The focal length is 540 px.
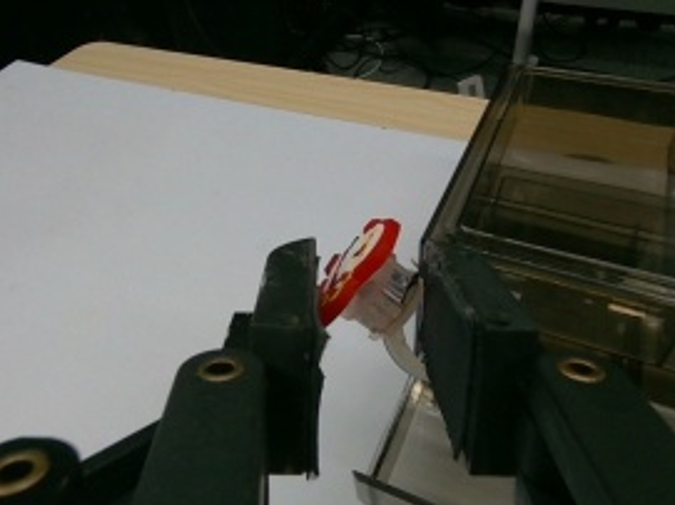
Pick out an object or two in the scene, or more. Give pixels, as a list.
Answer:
- smoky clear plastic box [643,202]

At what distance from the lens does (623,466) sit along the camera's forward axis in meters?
0.053

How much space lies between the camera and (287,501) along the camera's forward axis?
22.4 cm

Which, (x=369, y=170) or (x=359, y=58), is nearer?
(x=369, y=170)

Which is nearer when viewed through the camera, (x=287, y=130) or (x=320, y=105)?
(x=287, y=130)

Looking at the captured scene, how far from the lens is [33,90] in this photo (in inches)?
19.81

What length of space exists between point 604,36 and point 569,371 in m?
2.341

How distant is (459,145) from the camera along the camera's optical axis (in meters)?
0.393

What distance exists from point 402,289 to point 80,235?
317 millimetres

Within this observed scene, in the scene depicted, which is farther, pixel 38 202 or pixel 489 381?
pixel 38 202

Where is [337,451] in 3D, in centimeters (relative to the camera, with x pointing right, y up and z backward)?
(0.0, -8.8, -23.8)

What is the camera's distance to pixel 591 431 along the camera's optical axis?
0.058 meters

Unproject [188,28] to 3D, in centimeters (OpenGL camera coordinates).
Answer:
(-41.8, 62.7, -149.5)

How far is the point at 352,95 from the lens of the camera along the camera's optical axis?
1.565 feet

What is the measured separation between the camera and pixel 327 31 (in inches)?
80.77

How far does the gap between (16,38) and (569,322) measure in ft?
3.723

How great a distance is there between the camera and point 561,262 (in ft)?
0.556

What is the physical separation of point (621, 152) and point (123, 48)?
0.545 m
